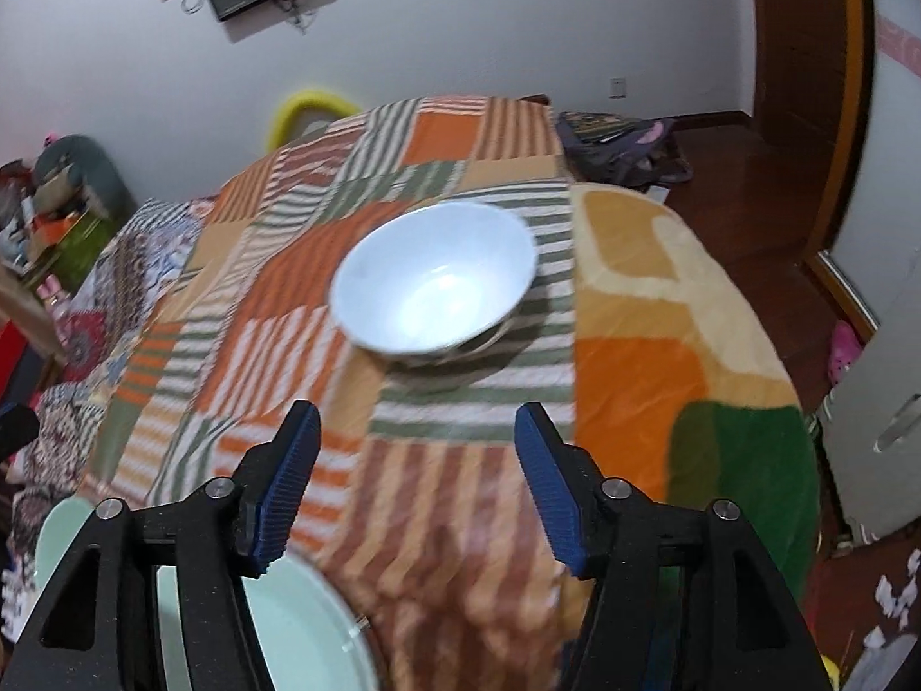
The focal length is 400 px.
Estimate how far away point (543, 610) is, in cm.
13.9
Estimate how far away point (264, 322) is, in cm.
37.4
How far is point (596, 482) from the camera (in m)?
0.076
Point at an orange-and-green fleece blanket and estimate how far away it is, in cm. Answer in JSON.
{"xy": [683, 351], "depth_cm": 21.6}
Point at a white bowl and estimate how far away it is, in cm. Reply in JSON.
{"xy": [436, 279], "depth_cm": 32.5}
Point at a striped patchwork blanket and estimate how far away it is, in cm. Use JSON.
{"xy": [272, 351], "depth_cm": 32.6}
